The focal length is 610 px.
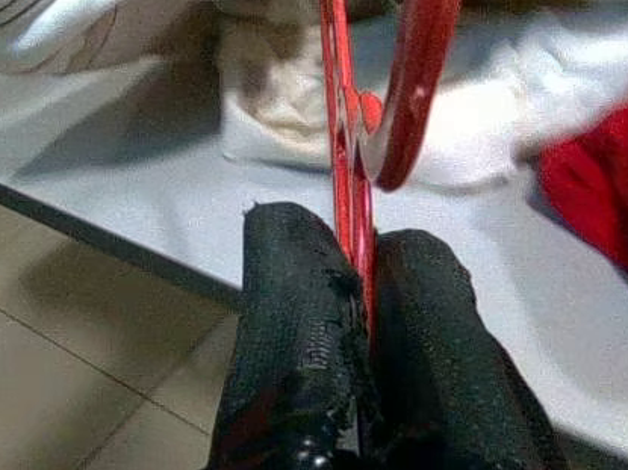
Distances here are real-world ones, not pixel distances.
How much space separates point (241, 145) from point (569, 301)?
0.571 ft

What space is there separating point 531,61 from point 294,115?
12.2 centimetres

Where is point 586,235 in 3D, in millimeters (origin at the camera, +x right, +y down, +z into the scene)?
(113, 0, 253)

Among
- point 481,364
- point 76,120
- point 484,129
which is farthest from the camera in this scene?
point 76,120

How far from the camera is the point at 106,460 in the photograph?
963 millimetres

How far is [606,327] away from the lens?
224 millimetres

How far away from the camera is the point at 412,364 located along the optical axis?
0.215ft

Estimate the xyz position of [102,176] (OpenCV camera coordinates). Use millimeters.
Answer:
(-110, -30, 315)

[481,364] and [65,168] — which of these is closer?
[481,364]

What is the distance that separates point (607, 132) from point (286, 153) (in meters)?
0.144

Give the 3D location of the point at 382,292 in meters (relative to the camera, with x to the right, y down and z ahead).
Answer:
(0.009, 0.007, 0.079)

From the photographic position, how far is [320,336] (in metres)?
0.066

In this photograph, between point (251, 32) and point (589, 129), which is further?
point (251, 32)

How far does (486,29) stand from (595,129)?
0.337 feet

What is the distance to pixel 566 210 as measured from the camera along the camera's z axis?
257mm

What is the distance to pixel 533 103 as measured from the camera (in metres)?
0.283

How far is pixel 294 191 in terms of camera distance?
29.4cm

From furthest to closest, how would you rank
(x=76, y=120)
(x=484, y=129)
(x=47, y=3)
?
(x=76, y=120)
(x=484, y=129)
(x=47, y=3)

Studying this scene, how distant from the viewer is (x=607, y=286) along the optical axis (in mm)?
239

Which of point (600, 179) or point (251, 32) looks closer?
point (600, 179)

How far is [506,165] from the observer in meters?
0.288

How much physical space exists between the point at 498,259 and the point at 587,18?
150 millimetres

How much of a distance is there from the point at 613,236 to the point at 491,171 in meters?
0.064
